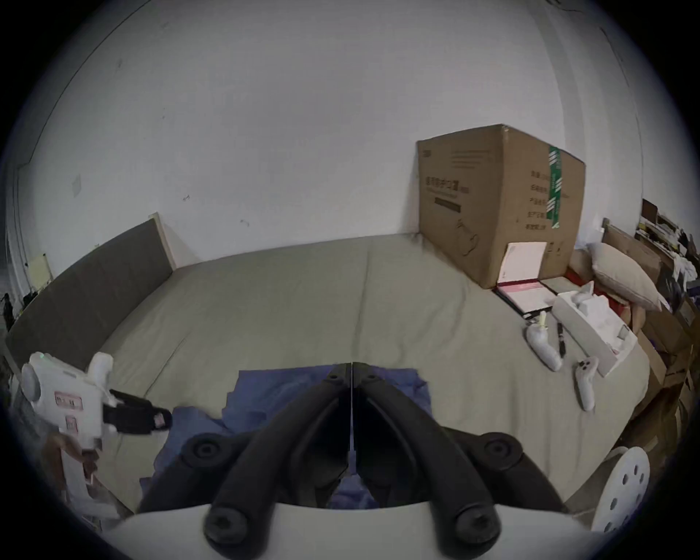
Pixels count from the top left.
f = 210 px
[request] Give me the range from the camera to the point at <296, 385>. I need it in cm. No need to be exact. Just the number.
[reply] 34
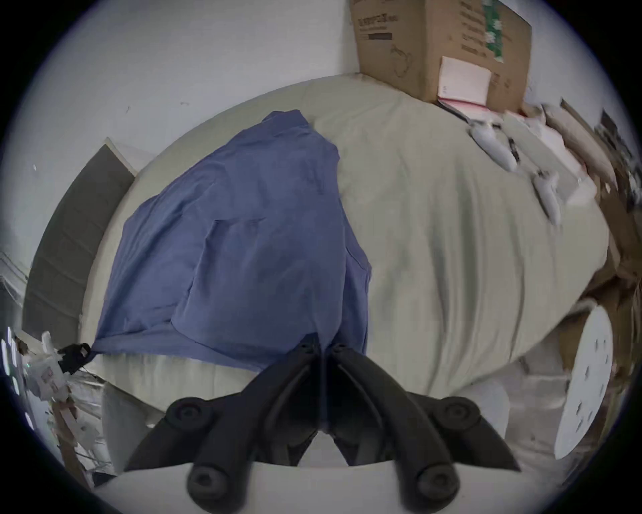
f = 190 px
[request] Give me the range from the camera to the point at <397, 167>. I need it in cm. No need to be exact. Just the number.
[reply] 24
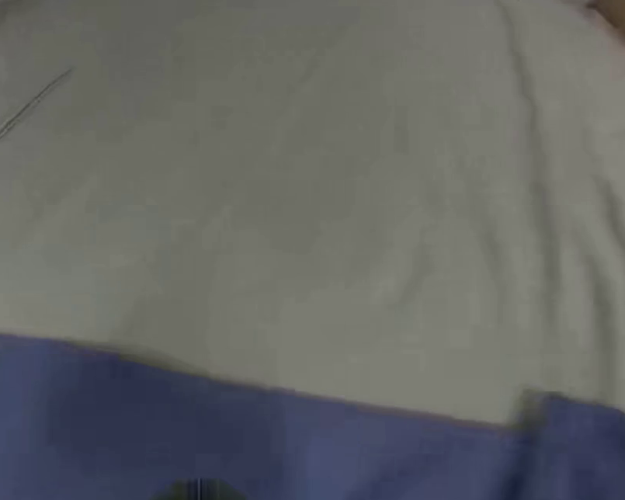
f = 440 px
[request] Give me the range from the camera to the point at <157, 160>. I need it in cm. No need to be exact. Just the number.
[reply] 31
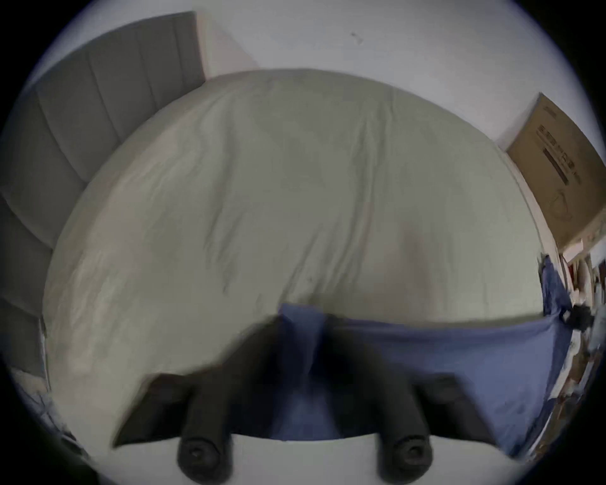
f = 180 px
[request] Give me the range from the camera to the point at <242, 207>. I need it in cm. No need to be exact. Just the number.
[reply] 14
